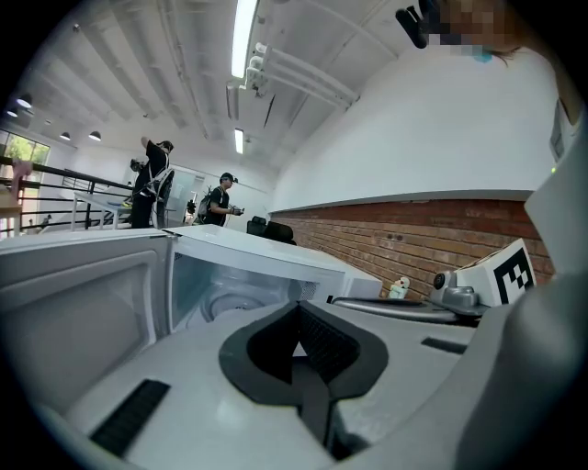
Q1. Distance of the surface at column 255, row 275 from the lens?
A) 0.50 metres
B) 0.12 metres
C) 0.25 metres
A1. A)

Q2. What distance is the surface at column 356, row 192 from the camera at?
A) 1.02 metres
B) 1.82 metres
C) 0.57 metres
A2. A)

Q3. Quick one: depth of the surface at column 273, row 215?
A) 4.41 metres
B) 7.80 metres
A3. A)

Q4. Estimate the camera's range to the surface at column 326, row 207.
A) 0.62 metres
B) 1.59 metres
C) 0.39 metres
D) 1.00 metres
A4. B)

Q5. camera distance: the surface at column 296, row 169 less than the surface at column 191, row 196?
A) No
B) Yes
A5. B)

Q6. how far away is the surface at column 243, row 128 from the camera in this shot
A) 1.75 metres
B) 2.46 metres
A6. B)

